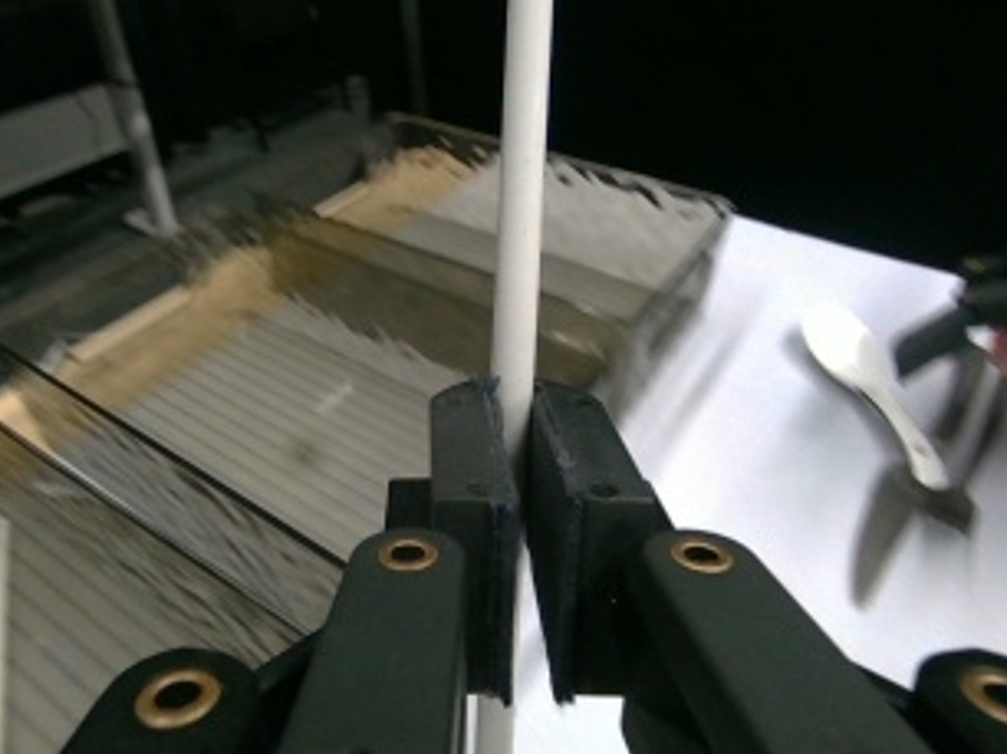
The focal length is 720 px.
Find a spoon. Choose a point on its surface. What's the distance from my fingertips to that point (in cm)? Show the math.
Where the fingertips would meet: at (508, 442), depth ~ 11.4 cm
Spoon: at (840, 344), depth ~ 42.2 cm
Forward = object depth - fingertip depth = 42.2 - 11.4 = 30.8 cm
Right of the fingertips ~ 22.3 cm
Down from the fingertips ~ -3.8 cm
Straight-line distance = sqrt(forward**2 + right**2 + down**2) = sqrt(30.8**2 + 22.3**2 + (-3.8)**2) = 38.2 cm
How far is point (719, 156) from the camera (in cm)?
82.3
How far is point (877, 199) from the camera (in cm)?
74.0
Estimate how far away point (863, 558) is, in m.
0.330
